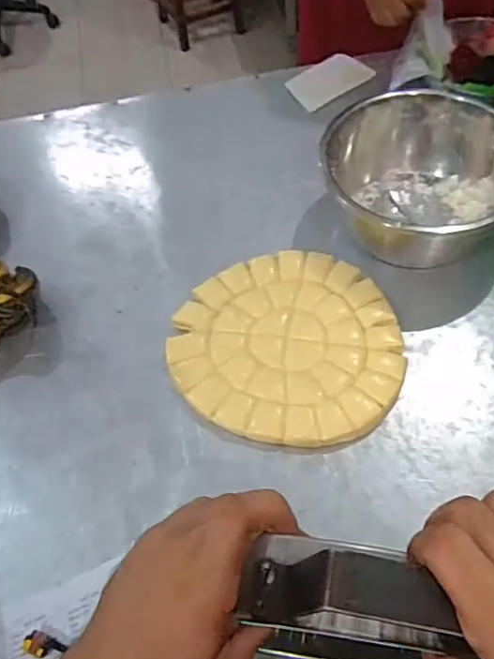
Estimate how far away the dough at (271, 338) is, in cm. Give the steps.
Edges: (165, 349), (405, 349)
True span ≈ 31.9 cm
Span in the image = 405 - 165 = 240 px
Focal length ≈ 540 px
Distance = focal length · true span / span in the image = 540 · 31.9 / 240 = 71.8 cm
